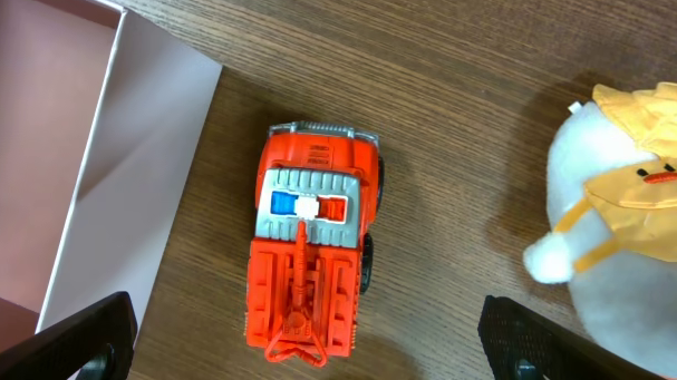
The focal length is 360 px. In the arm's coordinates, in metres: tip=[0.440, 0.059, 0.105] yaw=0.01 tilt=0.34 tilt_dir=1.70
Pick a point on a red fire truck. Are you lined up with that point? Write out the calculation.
Red fire truck: pixel (310, 246)
Going straight down, the gripper lands at: (322, 254)
Gap right in the picture ~ -0.005 m
Gap up in the picture ~ 0.003 m
Picture right, in the arm's axes = (cos(yaw), sin(yaw)) = (cos(0.01), sin(0.01)) = (1.000, 0.010)
Picture up, in the arm's axes = (-sin(yaw), cos(yaw)) = (-0.010, 1.000)
Move = gap right * picture right + gap up * picture up = -0.005 * (1.000, 0.010) + 0.003 * (-0.010, 1.000) = (-0.005, 0.003) m
Goal = tip + move = (0.440, 0.059) + (-0.005, 0.003) = (0.435, 0.062) m
Length of the move = sqrt((-0.005)**2 + 0.003**2) = 0.006 m
Lined up (within 0.02 m)? 0.006 < 0.02, so yes
